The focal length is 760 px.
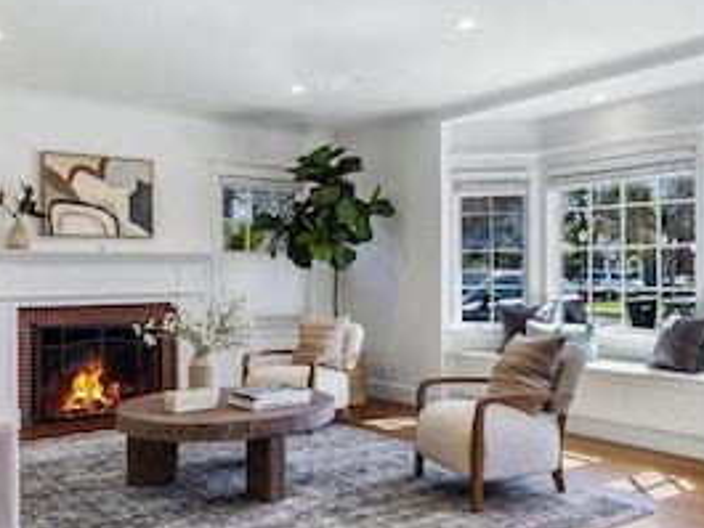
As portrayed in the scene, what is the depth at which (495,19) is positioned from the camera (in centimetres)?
423

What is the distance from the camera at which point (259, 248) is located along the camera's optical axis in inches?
280

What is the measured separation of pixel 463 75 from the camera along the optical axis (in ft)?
17.7

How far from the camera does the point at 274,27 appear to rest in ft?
14.6

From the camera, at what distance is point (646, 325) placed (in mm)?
5603

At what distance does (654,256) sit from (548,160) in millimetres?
1261

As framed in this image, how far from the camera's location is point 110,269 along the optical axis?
627 cm

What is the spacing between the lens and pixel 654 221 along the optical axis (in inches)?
219

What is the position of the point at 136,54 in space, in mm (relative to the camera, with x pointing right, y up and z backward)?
(-1363, 1347, -5005)

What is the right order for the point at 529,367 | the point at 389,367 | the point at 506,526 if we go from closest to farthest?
the point at 506,526, the point at 529,367, the point at 389,367

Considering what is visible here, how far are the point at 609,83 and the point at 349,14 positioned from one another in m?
2.13

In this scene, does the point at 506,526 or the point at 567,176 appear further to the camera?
the point at 567,176

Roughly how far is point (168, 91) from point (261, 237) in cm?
163

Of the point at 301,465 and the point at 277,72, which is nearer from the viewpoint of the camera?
the point at 301,465

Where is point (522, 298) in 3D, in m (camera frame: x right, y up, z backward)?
(1.47, -0.30, -6.41)

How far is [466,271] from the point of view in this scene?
21.6ft

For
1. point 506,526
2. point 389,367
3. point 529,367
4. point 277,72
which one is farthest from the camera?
point 389,367

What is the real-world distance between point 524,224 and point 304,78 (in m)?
2.27

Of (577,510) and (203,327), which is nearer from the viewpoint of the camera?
(577,510)

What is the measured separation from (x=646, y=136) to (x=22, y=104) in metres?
4.74

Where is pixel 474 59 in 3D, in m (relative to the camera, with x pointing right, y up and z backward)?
(0.82, 1.35, -5.00)

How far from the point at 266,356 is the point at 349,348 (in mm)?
707

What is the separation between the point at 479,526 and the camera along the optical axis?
3.40 meters
